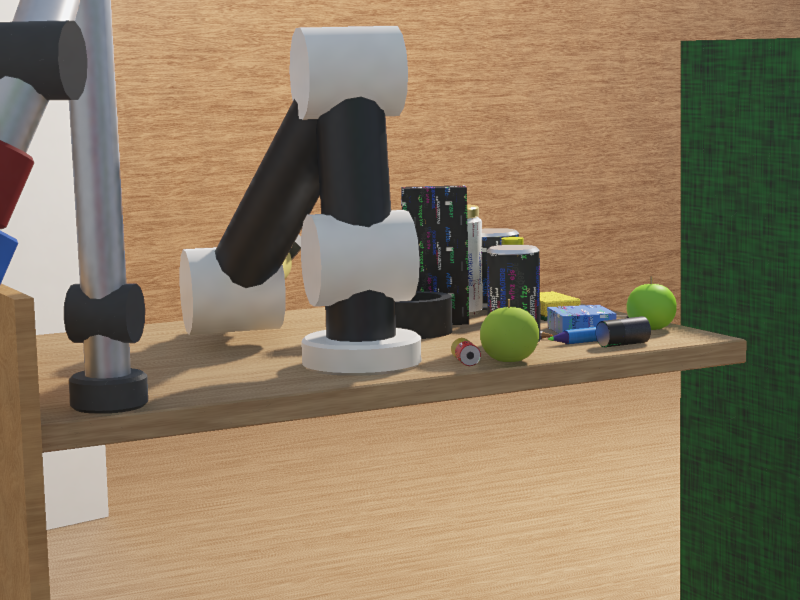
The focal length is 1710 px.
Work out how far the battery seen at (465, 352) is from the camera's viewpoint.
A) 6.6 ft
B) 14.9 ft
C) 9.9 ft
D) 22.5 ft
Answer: A
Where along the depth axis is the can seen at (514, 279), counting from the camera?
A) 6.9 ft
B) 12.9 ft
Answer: A
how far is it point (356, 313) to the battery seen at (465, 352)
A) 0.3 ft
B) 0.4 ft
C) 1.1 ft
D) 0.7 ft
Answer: B
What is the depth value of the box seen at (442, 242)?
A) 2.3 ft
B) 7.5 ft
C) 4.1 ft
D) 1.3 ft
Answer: B
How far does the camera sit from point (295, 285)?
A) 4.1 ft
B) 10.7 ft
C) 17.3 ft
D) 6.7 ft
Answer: C
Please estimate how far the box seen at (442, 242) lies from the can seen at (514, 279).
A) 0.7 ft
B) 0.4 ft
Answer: A
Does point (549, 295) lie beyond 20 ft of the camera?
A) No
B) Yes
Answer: A
